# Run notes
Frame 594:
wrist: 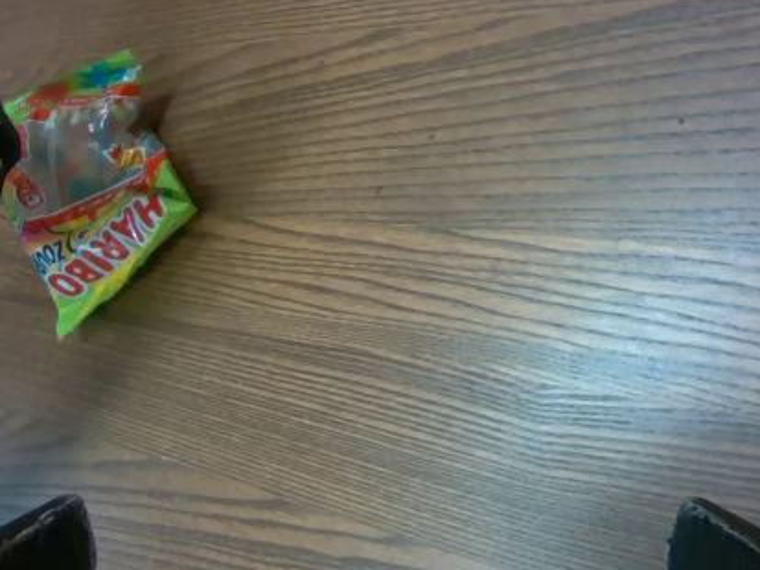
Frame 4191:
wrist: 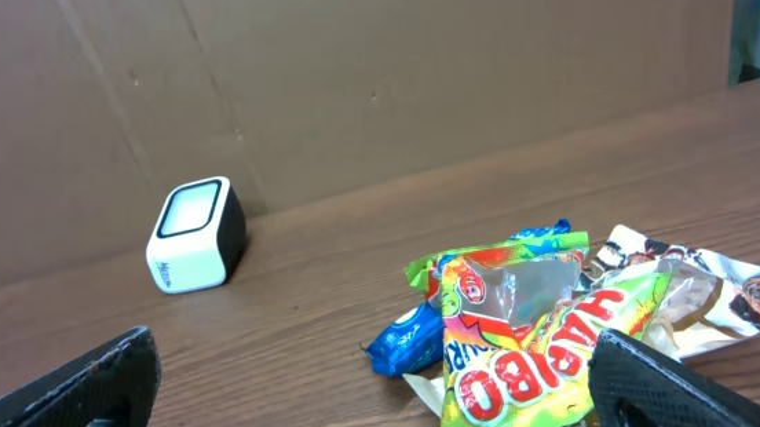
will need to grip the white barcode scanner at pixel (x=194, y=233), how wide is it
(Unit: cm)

11.7

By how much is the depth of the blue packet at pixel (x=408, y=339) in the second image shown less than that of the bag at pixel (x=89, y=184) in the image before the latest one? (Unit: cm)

9.1

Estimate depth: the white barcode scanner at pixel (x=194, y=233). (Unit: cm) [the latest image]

50.2

